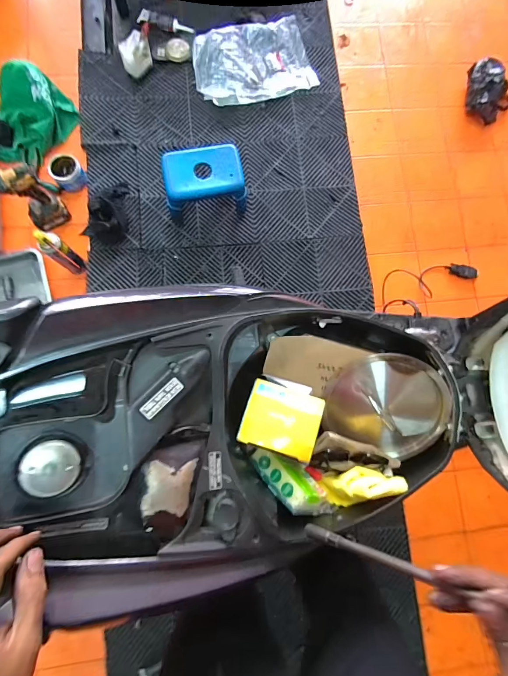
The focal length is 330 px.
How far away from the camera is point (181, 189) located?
1.12 m

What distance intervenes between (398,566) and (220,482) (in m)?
0.21

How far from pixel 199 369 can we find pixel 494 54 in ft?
6.11

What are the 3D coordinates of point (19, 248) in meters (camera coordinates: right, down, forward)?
(-0.820, -0.315, 1.170)

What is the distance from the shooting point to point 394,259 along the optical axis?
4.113 feet

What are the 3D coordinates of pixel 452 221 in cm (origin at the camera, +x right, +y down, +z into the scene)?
(74.7, -44.0, 125.5)

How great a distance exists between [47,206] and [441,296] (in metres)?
1.43

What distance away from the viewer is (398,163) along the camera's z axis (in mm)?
1322

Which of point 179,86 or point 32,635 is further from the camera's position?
point 179,86

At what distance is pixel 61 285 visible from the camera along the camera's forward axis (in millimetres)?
1138

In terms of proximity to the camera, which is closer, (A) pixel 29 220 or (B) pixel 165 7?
(A) pixel 29 220

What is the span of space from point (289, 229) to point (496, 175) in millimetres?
886

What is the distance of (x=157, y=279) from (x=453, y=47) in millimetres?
1564

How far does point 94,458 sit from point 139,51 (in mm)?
1469

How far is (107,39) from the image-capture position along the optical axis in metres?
1.33

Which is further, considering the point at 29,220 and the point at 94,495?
the point at 29,220

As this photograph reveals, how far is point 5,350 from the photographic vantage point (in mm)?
352

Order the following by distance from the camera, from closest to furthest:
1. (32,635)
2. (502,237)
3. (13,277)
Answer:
(32,635), (13,277), (502,237)

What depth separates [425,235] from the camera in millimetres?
1255

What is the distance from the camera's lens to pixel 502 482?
492 mm

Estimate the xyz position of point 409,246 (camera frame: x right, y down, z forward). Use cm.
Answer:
(58.5, -34.6, 125.9)

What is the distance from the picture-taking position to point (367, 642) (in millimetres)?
484

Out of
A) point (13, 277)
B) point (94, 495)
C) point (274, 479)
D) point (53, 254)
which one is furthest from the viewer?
point (13, 277)
